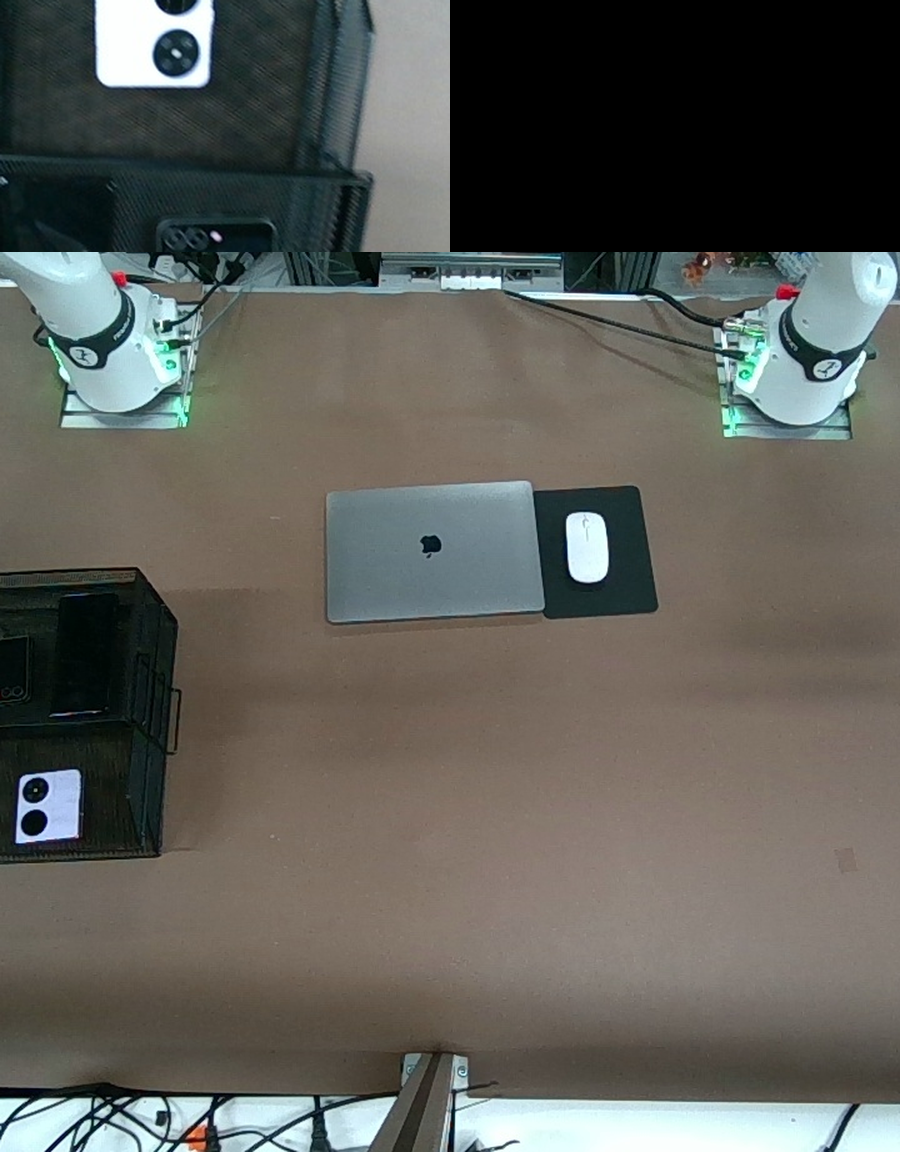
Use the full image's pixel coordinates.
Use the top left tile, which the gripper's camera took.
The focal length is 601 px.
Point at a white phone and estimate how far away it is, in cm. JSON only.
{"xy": [155, 20], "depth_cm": 38.4}
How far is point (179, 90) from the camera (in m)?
0.481
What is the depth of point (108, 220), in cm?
36.8
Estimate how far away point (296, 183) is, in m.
0.358
